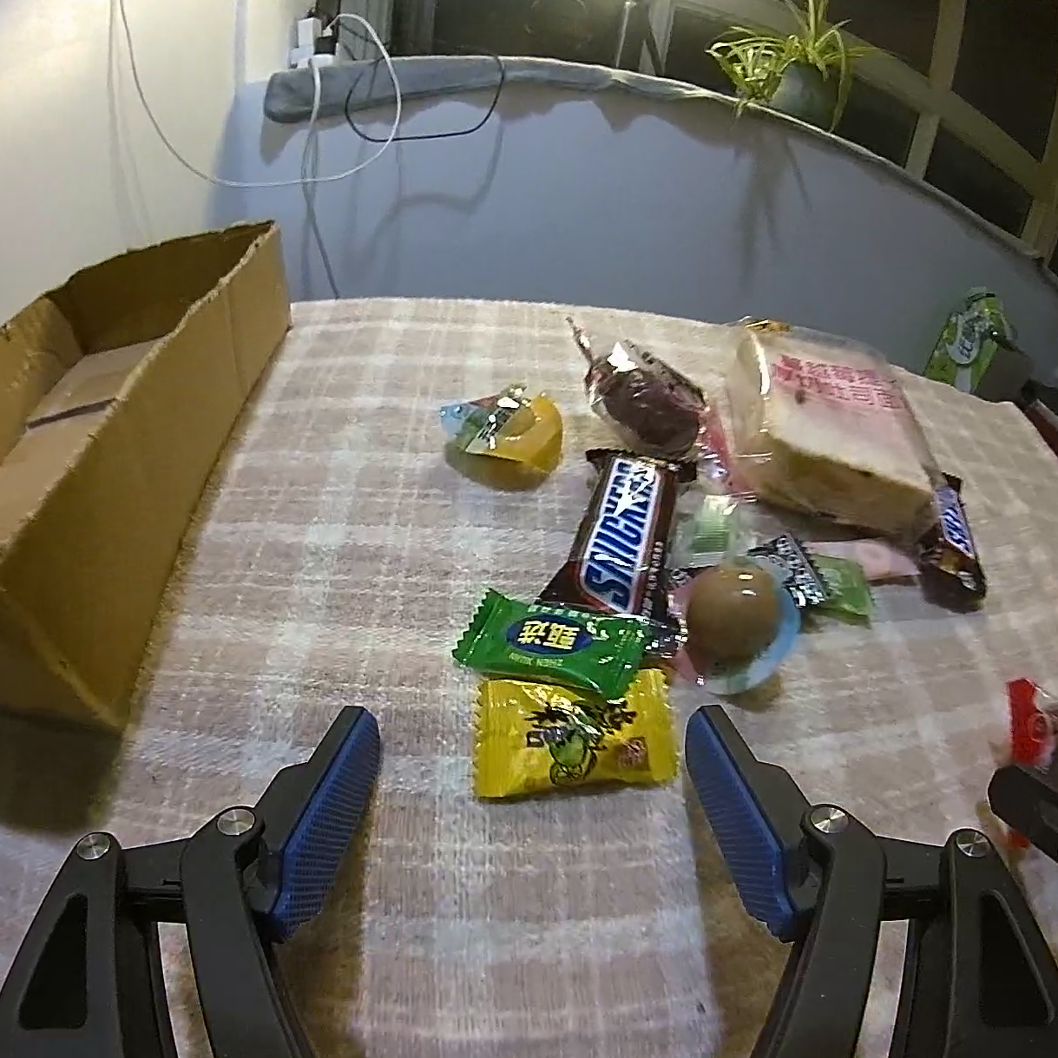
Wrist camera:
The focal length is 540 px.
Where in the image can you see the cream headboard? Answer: This photo doesn't show any cream headboard.
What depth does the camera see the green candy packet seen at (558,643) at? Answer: From where the picture was taken, the green candy packet seen at (558,643) is about 13.2 cm away.
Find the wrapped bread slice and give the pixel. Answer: (830,423)
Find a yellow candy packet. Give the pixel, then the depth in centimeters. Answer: (569,732), 11.8 cm
